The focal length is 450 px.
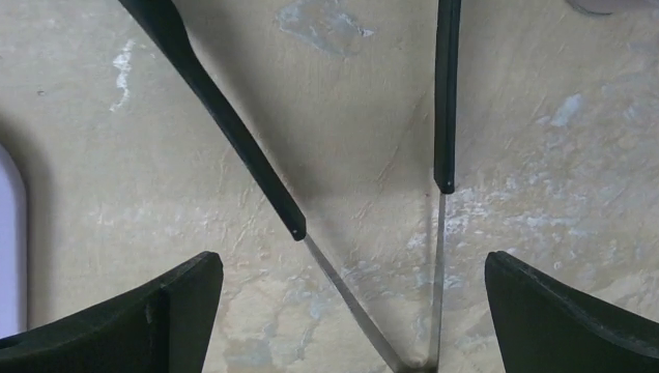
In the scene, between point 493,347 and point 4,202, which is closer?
point 4,202

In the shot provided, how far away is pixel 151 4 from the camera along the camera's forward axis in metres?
0.163

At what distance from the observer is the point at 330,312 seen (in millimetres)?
225

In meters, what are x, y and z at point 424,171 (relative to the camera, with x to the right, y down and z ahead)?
(0.043, -0.007, 0.202)

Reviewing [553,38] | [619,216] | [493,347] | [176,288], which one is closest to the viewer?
[176,288]

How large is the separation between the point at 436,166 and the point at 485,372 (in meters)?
0.124

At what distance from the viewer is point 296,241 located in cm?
21.2

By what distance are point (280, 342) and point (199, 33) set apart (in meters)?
0.150

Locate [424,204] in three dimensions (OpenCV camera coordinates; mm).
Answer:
(44, 9, 207)

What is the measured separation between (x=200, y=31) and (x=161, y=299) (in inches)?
4.67

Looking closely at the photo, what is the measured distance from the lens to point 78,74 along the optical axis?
19.0 centimetres

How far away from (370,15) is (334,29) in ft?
0.051

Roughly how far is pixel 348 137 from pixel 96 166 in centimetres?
11.0

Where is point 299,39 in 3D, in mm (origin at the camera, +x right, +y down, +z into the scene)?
(-11, -59, 186)

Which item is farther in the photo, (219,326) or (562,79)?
(219,326)

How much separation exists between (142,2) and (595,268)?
0.230m

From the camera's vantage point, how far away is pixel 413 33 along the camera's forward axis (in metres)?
0.184

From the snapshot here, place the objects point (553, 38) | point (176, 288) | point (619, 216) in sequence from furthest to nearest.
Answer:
point (619, 216), point (553, 38), point (176, 288)

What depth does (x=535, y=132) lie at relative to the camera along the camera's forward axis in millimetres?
196

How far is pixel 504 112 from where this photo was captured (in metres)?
0.194

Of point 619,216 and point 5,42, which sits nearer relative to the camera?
point 5,42

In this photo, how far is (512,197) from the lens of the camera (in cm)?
20.6

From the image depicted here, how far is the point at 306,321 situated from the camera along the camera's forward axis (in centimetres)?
22.7
